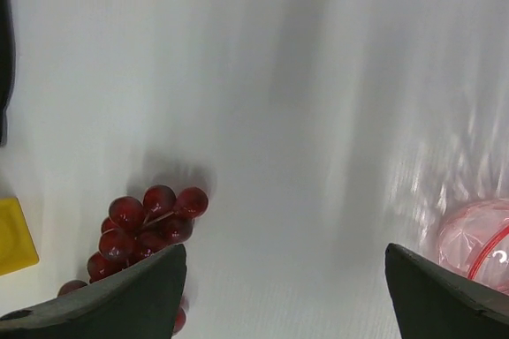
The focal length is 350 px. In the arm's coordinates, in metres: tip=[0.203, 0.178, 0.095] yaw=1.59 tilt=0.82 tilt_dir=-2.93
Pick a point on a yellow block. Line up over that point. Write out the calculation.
Yellow block: pixel (13, 233)
Going straight down, the gripper lands at: (311, 228)
Gap right in the image: about -0.221 m
Gap up in the image: about -0.006 m
Image right, in the arm's axes = (cos(yaw), sin(yaw)) = (cos(1.59), sin(1.59)) = (-0.019, 1.000)
Image up, in the arm's axes = (-sin(yaw), cos(yaw)) = (-1.000, -0.019)
Move = gap right * image right + gap up * image up = -0.221 * (-0.019, 1.000) + (-0.006) * (-1.000, -0.019) = (0.010, -0.221) m
New position = tip + move = (0.203, 0.178) + (0.010, -0.221) = (0.213, -0.043) m
Distance to move = sqrt(0.010^2 + (-0.221)^2) = 0.221 m
Lined up already (within 0.02 m)? 0.221 >= 0.02, so no
